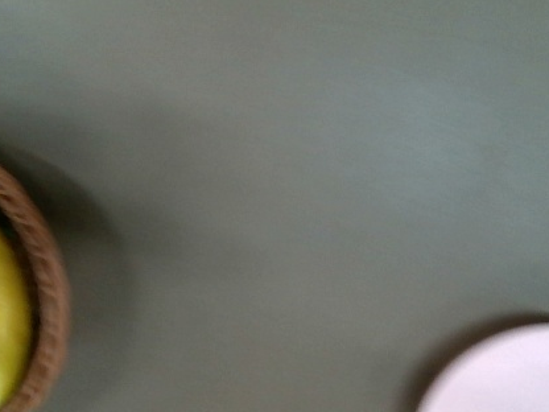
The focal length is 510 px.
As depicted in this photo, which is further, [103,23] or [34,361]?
[103,23]

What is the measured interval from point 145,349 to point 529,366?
30.2cm

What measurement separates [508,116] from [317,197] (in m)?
0.14

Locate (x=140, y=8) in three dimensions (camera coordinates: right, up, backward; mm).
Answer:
(-95, 139, -363)

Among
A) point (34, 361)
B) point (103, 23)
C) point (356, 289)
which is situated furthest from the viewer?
point (356, 289)

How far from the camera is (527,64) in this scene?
37.9 cm

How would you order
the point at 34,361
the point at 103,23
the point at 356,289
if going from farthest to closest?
the point at 356,289
the point at 103,23
the point at 34,361

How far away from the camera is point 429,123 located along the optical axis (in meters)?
0.38

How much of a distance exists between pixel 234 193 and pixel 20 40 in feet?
0.63

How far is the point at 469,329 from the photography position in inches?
16.08

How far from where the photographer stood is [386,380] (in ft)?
1.36

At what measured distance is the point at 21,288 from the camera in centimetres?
34.2

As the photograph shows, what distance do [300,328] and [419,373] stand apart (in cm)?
10.2

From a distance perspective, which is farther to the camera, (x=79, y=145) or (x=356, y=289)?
(x=356, y=289)

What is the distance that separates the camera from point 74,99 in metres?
0.37

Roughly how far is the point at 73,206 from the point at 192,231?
94 millimetres

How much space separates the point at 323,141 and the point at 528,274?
185mm

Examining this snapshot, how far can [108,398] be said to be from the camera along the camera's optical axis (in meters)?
0.41

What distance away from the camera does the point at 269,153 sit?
383 mm

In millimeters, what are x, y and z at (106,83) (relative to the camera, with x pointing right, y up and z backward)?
(-123, 89, -370)

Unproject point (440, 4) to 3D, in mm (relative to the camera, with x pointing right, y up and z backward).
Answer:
(111, 136, -371)

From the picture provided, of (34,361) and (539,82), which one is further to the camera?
(539,82)

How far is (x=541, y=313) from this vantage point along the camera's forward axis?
1.338 feet
